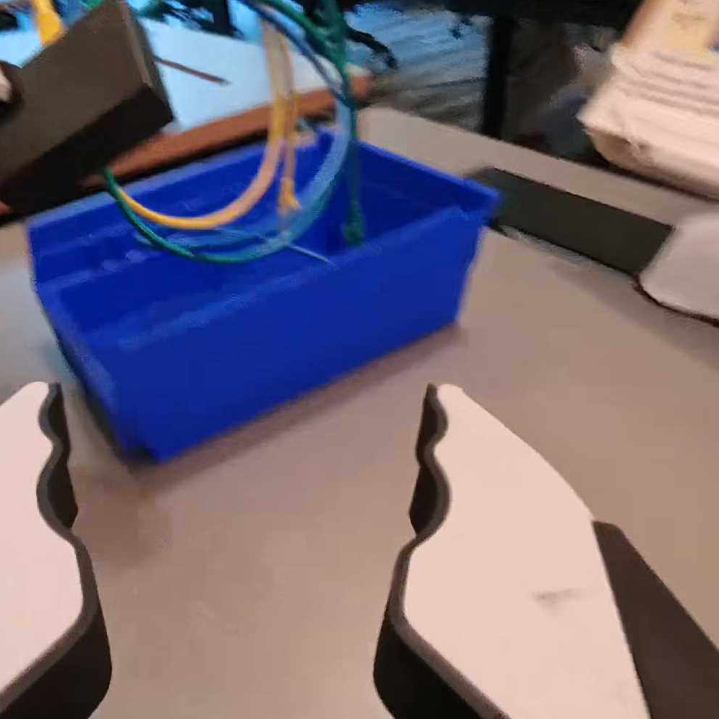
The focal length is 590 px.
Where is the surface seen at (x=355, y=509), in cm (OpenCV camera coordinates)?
(-0.6, 9.0, 34.5)

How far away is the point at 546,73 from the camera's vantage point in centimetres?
280.4

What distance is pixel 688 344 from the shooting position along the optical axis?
1.547 ft

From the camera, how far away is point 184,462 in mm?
370

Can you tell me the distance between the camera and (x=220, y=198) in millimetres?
522

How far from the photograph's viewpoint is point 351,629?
0.284 m

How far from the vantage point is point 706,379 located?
44.1 centimetres

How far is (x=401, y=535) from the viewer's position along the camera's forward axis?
13.01 inches

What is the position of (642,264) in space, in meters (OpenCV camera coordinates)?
(0.225, -0.074, 0.560)

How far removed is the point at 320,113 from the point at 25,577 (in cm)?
96.3

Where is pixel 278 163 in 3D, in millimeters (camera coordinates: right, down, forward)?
(-77, -167, 522)

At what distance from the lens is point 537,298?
52.2 cm

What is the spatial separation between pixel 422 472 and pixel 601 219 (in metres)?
0.581

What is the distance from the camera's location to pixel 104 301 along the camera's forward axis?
0.483 m
